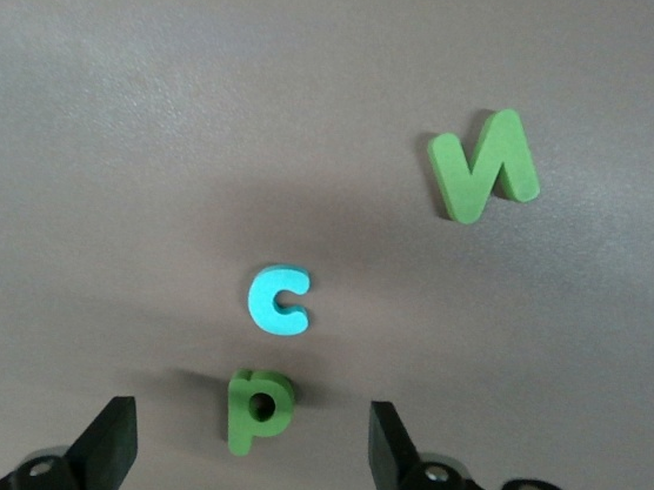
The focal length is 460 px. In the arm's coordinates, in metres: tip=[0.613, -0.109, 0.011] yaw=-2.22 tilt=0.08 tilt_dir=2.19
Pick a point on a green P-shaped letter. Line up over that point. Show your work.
Green P-shaped letter: pixel (260, 396)
Spot straight below the gripper: (255, 413)
Gap right in the image ~ 0.002 m
Gap up in the image ~ 0.004 m
Image right, in the arm's axes = (cos(yaw), sin(yaw)) = (cos(-2.22), sin(-2.22)) = (-0.605, -0.797)
Image up, in the arm's axes = (-sin(yaw), cos(yaw)) = (0.797, -0.605)
Move = gap right * image right + gap up * image up = 0.002 * (-0.605, -0.797) + 0.004 * (0.797, -0.605) = (0.002, -0.004) m
Target = tip + move = (0.613, -0.109) + (0.002, -0.004) = (0.615, -0.113) m
Length of the move = sqrt(0.002**2 + (-0.004)**2) = 0.004 m
Lined up already (within 0.02 m)? 0.004 < 0.02, so yes
